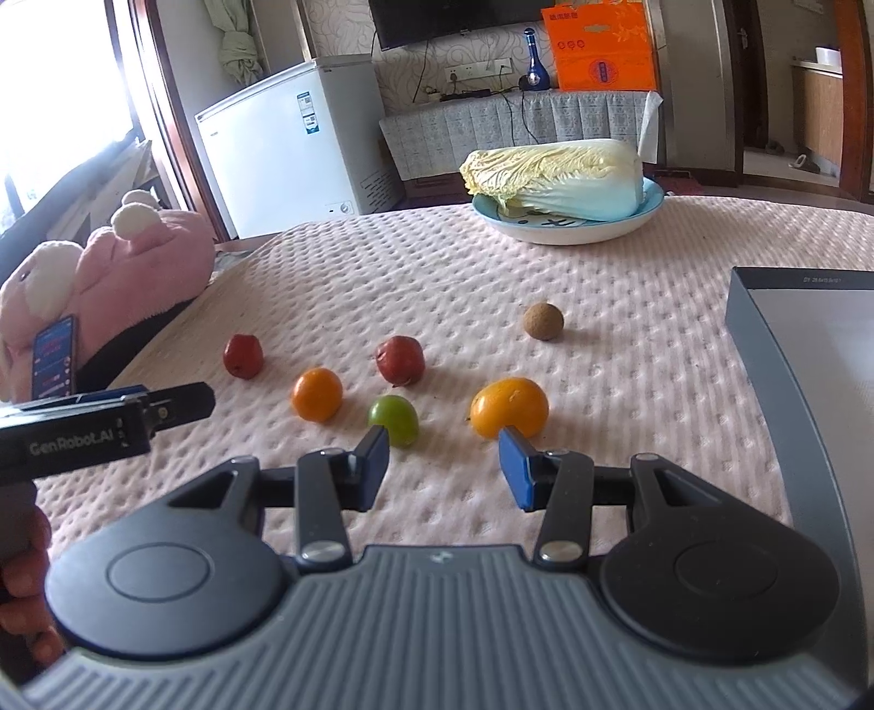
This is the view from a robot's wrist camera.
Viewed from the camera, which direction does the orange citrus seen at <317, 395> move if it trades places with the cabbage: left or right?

right

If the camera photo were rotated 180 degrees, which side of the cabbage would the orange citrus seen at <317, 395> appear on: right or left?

right

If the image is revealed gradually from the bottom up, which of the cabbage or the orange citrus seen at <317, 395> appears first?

the orange citrus

